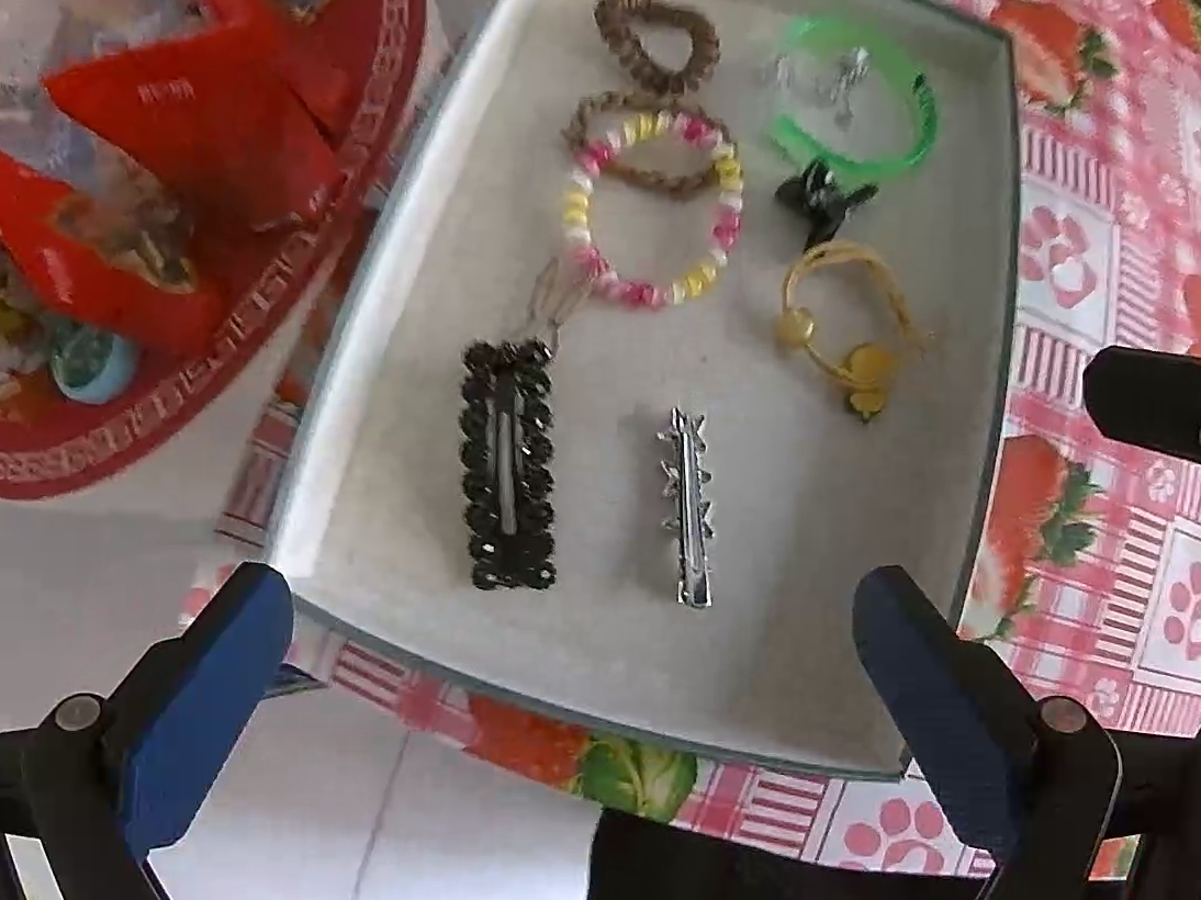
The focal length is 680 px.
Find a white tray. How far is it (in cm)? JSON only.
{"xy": [817, 494], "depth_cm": 21.4}
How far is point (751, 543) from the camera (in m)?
0.21
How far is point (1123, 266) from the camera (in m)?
0.23
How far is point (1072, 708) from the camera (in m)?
0.06
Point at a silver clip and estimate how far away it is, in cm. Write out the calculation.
Position in the image: (688, 524)
Edge pixels: (680, 408), (695, 608)
Apparent size = sqrt((695 - 680)**2 + (608 - 408)**2) = 201 px
Physical size ~ 6.5 cm
Distance from the camera = focal length * physical size / apparent size = 680 * 6.5 / 201 = 22.0 cm
